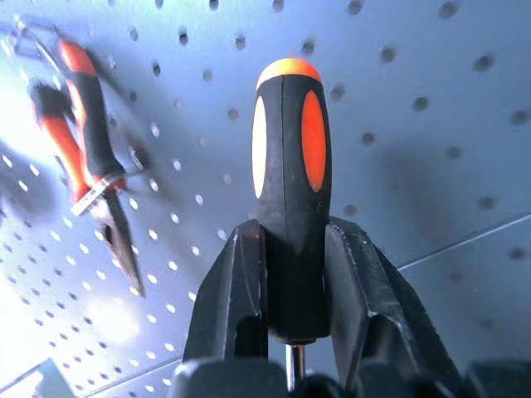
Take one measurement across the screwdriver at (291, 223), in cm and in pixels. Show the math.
Actual size ≈ 1.8 cm
Edges: (260, 223), (327, 223)
Size in pixels = 327 - 260 = 67 px
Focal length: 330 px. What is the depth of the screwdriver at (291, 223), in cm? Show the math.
Distance from the camera = focal length × actual size / size in pixels = 330 × 1.8 / 67 = 8.9 cm
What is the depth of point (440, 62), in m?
0.13
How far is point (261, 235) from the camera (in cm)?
8.6
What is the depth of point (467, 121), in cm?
12.9
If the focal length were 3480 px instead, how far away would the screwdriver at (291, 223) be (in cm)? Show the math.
Distance from the camera = focal length × actual size / size in pixels = 3480 × 1.8 / 67 = 93.5 cm
